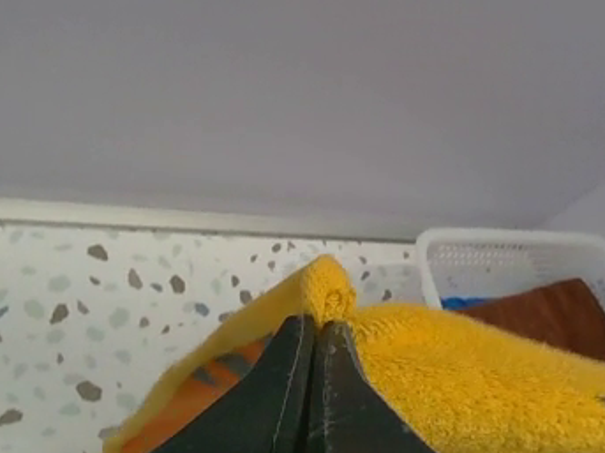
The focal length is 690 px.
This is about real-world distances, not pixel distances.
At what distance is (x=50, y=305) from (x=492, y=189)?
519 mm

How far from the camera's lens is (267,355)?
0.387 ft

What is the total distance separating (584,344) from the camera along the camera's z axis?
0.826 metres

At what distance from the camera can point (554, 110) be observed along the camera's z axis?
69.3 cm

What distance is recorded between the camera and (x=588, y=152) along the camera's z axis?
799 millimetres

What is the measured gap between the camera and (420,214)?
855 mm

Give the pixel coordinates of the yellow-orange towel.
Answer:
(554, 397)

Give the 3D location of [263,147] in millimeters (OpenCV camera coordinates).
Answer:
(-35, -74, 642)

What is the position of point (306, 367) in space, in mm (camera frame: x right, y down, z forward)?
(1, 23, 112)

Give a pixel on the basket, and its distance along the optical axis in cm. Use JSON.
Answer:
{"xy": [519, 251], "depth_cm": 80.8}

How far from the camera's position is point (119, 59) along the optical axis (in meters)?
0.500

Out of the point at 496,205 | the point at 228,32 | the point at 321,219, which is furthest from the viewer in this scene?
the point at 496,205

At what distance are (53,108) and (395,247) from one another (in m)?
0.435

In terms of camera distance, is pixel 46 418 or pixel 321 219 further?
pixel 321 219

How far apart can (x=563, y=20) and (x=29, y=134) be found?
0.447 metres

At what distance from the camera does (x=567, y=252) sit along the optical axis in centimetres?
85.4

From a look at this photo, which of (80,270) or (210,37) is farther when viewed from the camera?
(80,270)

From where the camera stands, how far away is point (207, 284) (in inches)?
26.61

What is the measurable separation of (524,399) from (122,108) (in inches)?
18.01
